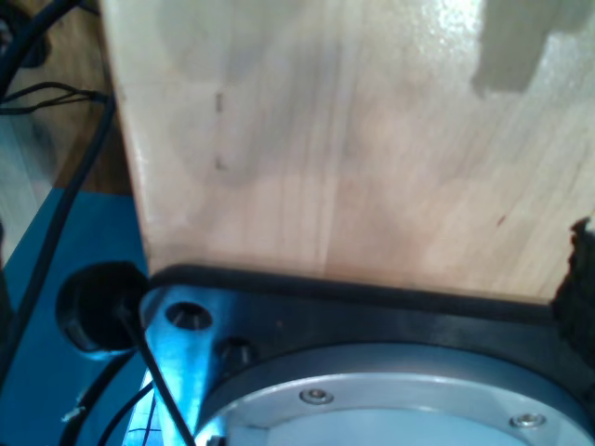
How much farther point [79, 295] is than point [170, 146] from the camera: 3.2 centimetres.
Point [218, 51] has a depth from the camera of 9.8 centimetres.
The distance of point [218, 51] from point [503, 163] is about 5.7 centimetres.
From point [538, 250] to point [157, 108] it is 8.4 centimetres.
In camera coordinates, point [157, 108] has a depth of 10.6 centimetres.
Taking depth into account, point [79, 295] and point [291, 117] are 7.7 centimetres apart.
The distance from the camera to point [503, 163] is 10.8 centimetres.
